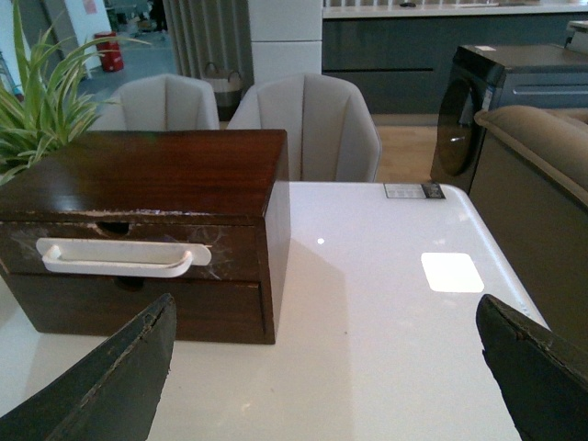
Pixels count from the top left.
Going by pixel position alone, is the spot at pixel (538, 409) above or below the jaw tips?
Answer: Below.
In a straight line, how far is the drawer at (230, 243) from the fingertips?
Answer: 309 millimeters.
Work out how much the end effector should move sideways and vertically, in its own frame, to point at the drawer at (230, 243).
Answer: Left: 79 millimeters, down: 147 millimeters.
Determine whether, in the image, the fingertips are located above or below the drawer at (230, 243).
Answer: Below.
